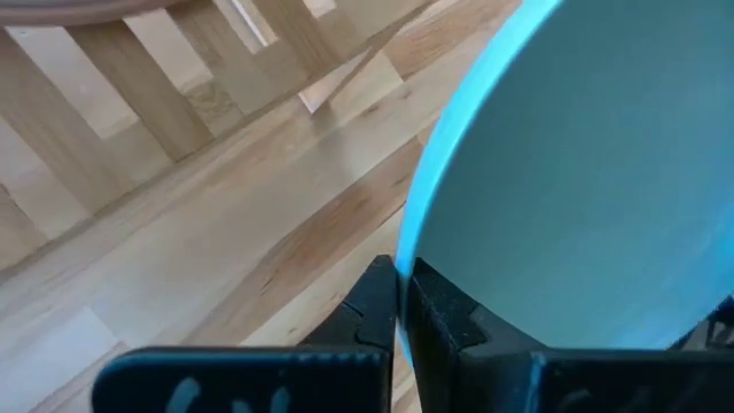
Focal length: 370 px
**Give an estimate of the distance between the point at (x=49, y=387) and the point at (x=248, y=48).
a) 26.3 cm
b) 12.5 cm
c) 55.6 cm
d) 117.4 cm**
a

**What is the depth value of the point at (x=86, y=302)?
a) 16.0 cm
b) 24.7 cm
c) 10.3 cm**
b

**Camera-to-point at (x=224, y=68) range?
a) 6.0 cm
b) 12.3 cm
c) 25.1 cm
d) 2.9 cm**
b

**Is the point at (x=49, y=387) less than 20 cm from the camera?
a) Yes
b) No**
b

**depth from camera for the point at (x=661, y=90)
a) 2.6 cm
b) 23.4 cm
c) 5.4 cm
d) 11.3 cm**
d

